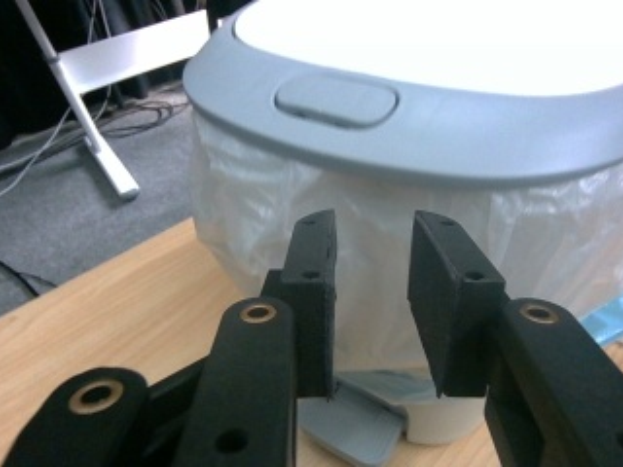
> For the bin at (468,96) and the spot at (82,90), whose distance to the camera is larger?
The spot at (82,90)
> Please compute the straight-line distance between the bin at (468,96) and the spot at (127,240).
About 140 cm
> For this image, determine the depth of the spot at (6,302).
About 123 cm
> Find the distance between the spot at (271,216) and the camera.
About 14 cm
